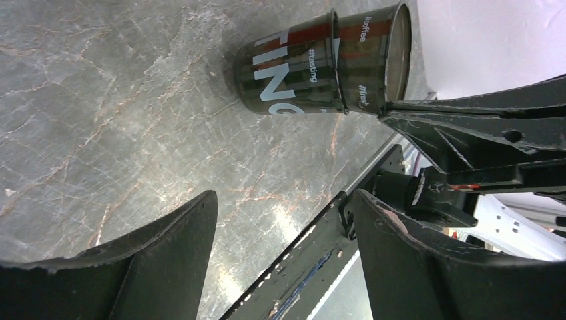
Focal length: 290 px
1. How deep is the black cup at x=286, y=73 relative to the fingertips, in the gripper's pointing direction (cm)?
12.3 centimetres
